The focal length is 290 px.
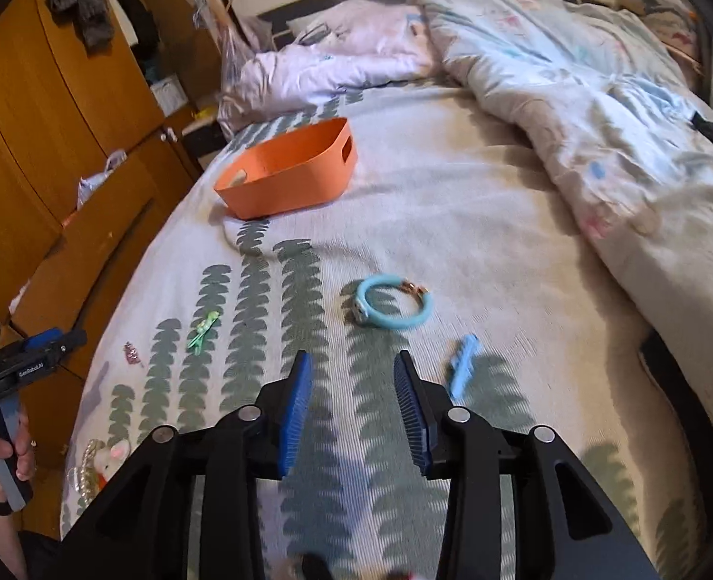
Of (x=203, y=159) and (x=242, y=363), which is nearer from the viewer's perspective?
(x=242, y=363)

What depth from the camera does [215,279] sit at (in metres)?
0.342

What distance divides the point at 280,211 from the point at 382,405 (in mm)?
290

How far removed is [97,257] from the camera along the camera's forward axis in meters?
0.704

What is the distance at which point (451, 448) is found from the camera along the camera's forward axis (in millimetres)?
68

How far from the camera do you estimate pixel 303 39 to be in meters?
0.748

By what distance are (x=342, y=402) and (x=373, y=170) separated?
305 mm

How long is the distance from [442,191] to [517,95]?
0.695ft

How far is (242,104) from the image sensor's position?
0.716 metres

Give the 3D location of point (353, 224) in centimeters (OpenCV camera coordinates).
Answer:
(-0.3, -7.0, 31.0)

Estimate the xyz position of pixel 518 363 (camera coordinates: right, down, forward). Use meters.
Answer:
(0.114, 0.052, 0.180)

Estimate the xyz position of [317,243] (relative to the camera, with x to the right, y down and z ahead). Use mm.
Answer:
(-39, -46, 292)

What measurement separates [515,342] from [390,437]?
112mm

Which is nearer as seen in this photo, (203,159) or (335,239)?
(335,239)

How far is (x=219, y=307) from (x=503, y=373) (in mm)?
293

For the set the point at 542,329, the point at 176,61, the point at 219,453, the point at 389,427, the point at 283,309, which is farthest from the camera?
the point at 176,61

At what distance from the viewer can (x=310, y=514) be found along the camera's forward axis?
0.145 metres

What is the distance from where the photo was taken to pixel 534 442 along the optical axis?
0.062 meters

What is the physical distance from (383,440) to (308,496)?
6.3 centimetres

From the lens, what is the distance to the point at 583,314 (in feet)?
0.608

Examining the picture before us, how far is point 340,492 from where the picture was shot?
0.493ft

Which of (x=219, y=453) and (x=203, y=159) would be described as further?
(x=203, y=159)

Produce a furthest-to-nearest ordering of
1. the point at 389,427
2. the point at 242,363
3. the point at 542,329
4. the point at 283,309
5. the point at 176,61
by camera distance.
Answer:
the point at 176,61 > the point at 283,309 > the point at 242,363 > the point at 542,329 > the point at 389,427
